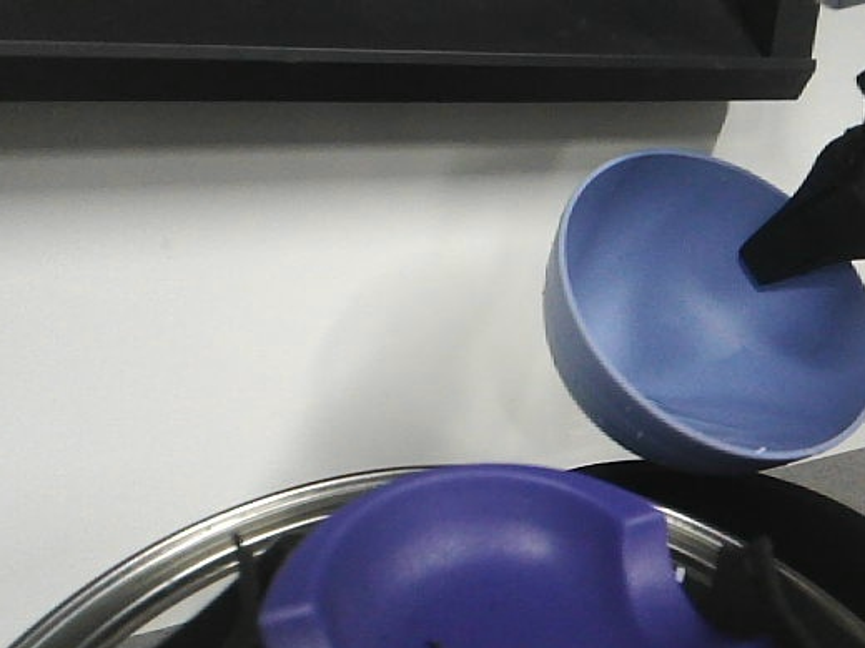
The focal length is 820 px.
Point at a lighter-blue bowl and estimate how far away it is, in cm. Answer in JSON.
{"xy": [712, 373], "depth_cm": 37.5}
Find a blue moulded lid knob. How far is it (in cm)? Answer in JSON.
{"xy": [483, 632], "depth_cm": 9.7}
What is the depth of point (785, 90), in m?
0.50
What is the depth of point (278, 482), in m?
0.51
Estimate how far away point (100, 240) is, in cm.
42.3
